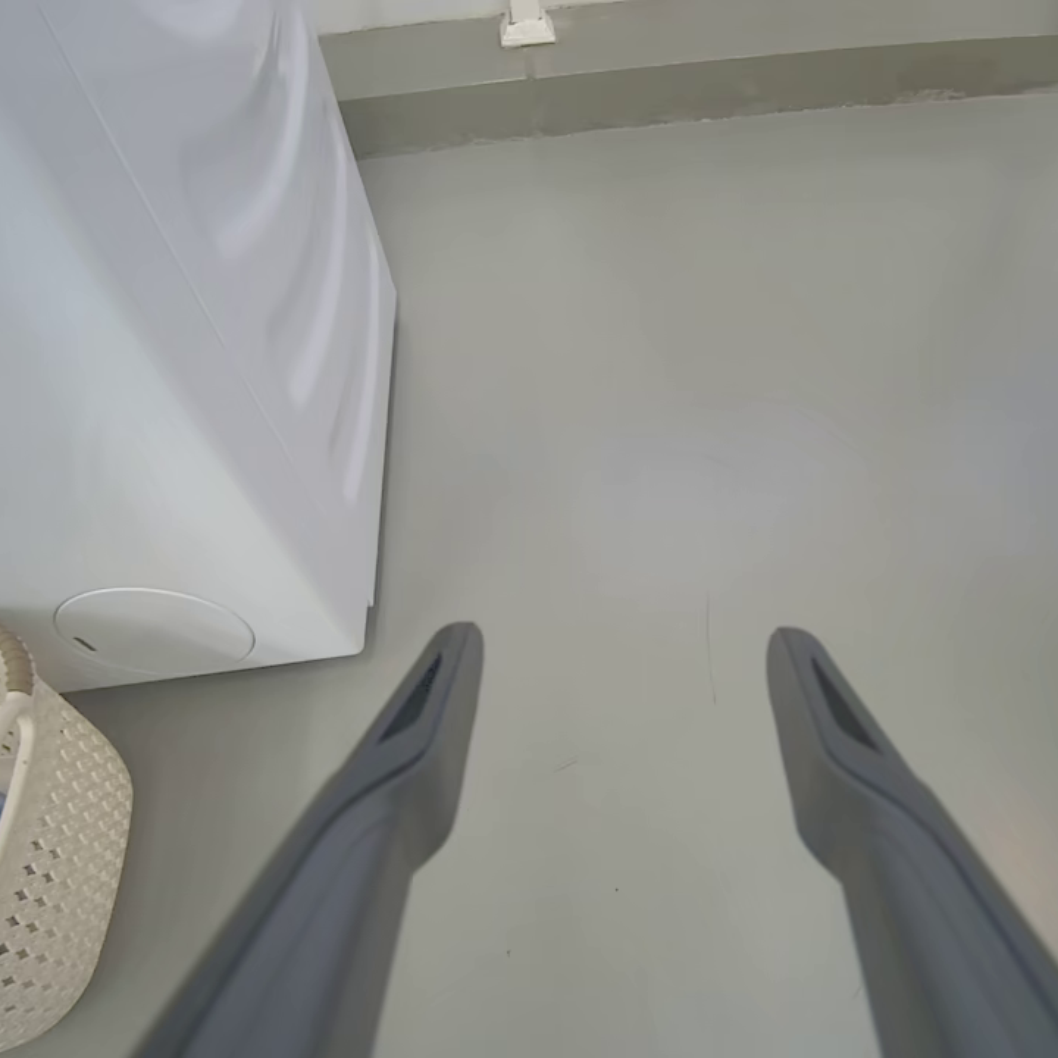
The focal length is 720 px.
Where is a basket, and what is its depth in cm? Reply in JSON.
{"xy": [59, 795], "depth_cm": 34.8}
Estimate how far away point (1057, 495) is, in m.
0.500
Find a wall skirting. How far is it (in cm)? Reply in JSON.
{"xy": [910, 88], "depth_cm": 88.8}
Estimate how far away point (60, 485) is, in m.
0.314
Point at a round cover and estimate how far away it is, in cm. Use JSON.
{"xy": [153, 631], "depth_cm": 41.6}
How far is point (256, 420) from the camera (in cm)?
35.0
